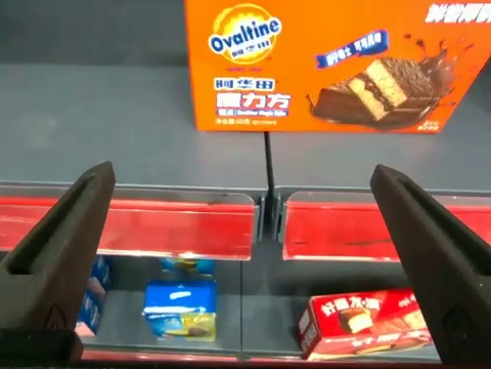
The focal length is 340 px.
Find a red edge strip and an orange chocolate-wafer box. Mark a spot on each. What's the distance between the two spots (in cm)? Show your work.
Red edge strip: pixel (341, 228), depth: about 21.2 cm
Orange chocolate-wafer box: pixel (345, 62), depth: about 20.4 cm
Difference in the image plane: about 10.2 cm
Depth difference = 21.2 - 20.4 = 0.8 cm
Straight-line distance = sqrt(difference in the image plane^2 + depth difference^2) = sqrt(10.2^2 + 0.8^2) = 10.2 cm
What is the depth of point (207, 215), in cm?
21.3
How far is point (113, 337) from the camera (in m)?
0.556
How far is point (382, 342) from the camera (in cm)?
47.9
